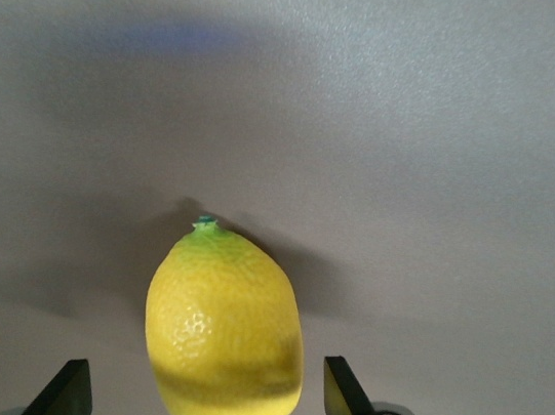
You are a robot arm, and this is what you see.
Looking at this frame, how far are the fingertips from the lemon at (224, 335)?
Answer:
about 0.044m
